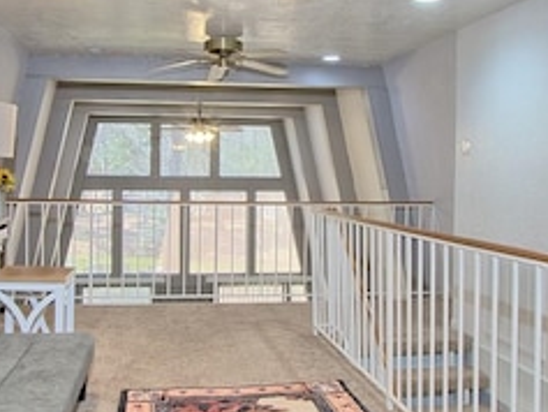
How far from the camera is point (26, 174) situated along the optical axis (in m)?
6.88

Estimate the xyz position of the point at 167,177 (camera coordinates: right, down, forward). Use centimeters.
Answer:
(-151, -43, 936)

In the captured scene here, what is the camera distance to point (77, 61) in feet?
20.2

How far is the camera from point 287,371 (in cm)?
411

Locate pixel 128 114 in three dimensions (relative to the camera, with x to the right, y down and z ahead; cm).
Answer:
(-194, -123, 873)

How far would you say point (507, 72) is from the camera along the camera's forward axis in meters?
4.54

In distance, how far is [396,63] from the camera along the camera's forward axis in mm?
6380

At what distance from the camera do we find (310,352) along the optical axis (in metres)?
4.53

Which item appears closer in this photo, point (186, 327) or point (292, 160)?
point (186, 327)

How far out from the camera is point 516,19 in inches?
173

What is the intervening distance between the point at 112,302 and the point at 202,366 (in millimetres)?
2284

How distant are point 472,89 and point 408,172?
171cm

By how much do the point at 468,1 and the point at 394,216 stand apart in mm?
2718

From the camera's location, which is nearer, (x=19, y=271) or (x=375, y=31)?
(x=19, y=271)

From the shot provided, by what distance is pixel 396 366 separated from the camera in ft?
11.5

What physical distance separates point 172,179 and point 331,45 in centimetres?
431

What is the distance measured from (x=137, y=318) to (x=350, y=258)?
7.04 feet

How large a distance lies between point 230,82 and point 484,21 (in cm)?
294

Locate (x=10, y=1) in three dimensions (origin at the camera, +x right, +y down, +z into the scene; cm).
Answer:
(-171, -133, 421)

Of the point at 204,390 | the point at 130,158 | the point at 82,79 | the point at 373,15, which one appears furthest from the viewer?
the point at 130,158

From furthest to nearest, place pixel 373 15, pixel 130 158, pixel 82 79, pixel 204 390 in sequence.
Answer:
pixel 130 158 > pixel 82 79 > pixel 373 15 > pixel 204 390

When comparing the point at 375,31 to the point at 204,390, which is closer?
the point at 204,390

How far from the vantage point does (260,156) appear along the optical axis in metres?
9.74
